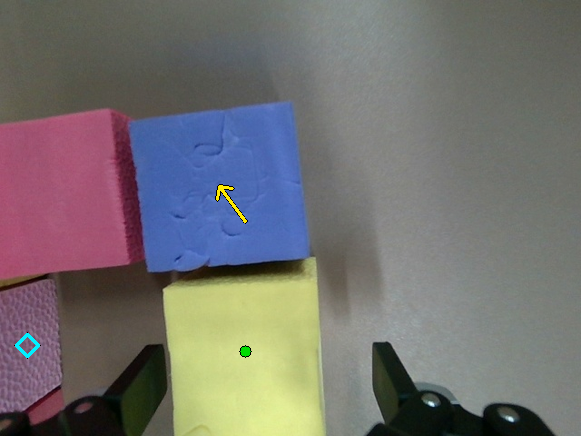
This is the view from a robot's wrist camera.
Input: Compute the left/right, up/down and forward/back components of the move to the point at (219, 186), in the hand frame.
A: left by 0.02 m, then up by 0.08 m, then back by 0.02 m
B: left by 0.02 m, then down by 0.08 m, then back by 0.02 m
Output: A: left by 0.02 m, then up by 0.08 m, then back by 0.02 m
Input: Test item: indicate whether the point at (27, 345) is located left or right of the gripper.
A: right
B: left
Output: B: left
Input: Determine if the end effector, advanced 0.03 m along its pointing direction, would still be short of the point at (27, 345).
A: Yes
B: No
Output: B: No
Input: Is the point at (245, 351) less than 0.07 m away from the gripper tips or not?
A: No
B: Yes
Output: B: Yes
